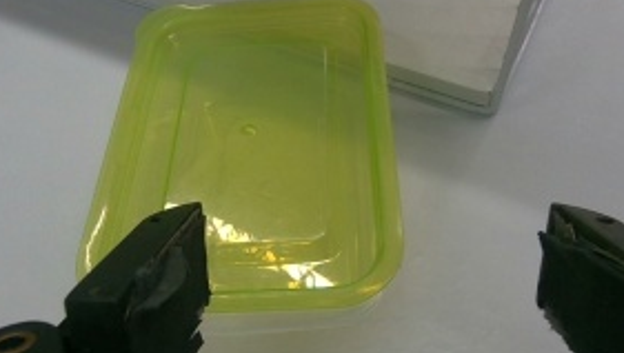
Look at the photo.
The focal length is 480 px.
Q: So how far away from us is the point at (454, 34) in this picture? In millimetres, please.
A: It's about 258mm away.
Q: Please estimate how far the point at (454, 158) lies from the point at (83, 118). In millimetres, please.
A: Close to 203mm.
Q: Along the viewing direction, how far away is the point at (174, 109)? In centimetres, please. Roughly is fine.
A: Estimated at 21cm.
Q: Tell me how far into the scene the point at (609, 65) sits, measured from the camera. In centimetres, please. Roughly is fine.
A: That's 25cm.
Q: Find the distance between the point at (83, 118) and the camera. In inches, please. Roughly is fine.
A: The point at (83, 118) sits about 11in away.
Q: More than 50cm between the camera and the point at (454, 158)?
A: No
